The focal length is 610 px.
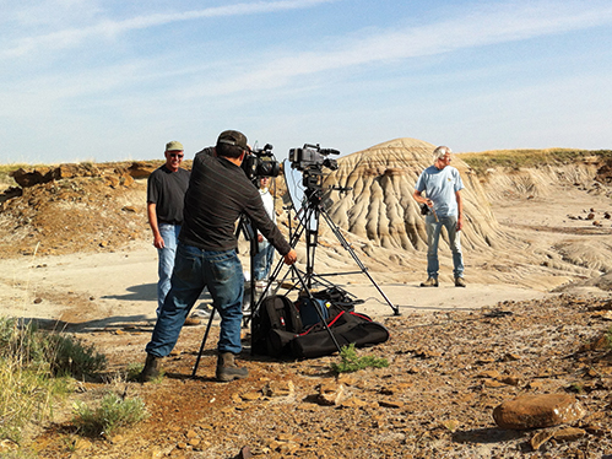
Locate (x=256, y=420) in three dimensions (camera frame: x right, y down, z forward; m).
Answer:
(-0.31, 1.21, 3.88)

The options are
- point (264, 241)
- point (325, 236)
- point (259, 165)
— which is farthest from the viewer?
point (325, 236)

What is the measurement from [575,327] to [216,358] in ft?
10.5

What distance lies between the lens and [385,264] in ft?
49.4

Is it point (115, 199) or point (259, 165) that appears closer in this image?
point (259, 165)

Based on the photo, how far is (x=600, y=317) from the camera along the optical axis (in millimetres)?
5647

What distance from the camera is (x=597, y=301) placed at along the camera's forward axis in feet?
22.4

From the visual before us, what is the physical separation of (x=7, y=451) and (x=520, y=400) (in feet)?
9.24

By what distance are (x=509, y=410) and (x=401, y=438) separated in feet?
1.98

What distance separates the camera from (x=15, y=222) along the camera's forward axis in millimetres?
15906

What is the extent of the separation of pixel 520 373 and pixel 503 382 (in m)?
0.25

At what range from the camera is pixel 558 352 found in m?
4.71

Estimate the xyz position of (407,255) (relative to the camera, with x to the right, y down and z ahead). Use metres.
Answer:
(2.73, 0.71, 16.39)

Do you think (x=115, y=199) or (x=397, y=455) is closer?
(x=397, y=455)

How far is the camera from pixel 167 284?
20.9 feet

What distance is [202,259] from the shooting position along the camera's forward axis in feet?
14.3

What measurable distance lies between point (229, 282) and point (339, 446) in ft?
4.98

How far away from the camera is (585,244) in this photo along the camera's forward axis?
19.3 metres

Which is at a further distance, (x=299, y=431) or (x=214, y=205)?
(x=214, y=205)

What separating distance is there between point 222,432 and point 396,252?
521 inches

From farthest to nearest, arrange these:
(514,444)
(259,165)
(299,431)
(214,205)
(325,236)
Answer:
1. (325,236)
2. (259,165)
3. (214,205)
4. (299,431)
5. (514,444)

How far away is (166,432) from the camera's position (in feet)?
12.2

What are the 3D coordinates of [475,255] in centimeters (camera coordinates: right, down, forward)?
(489, 76, 1766)
